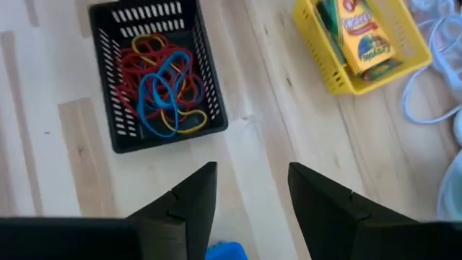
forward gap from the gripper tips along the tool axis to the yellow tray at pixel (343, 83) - 169 millimeters
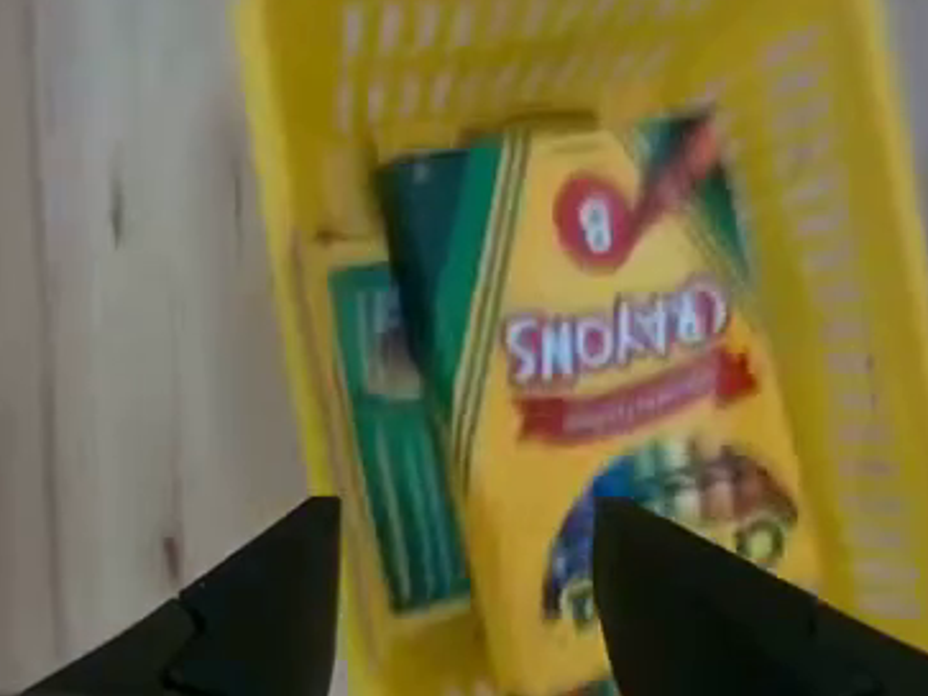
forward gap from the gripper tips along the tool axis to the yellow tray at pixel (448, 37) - 74 millimeters
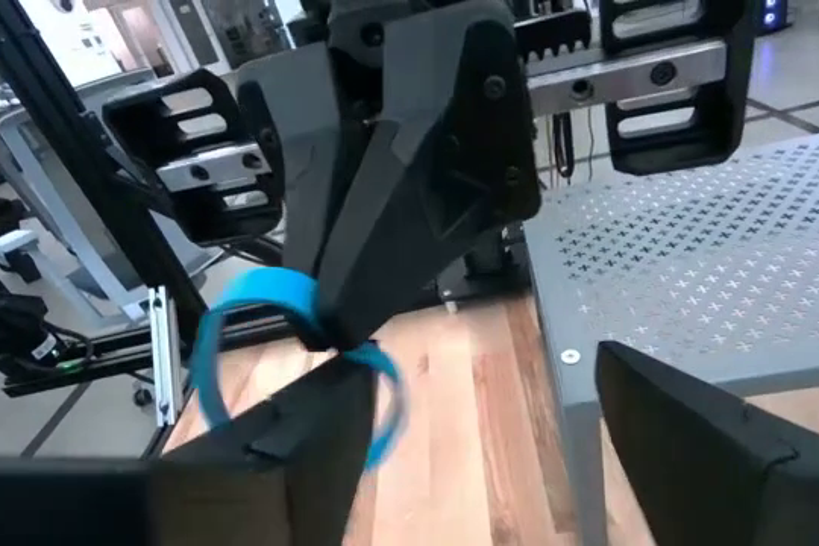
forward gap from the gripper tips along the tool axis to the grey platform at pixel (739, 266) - 164 millimeters
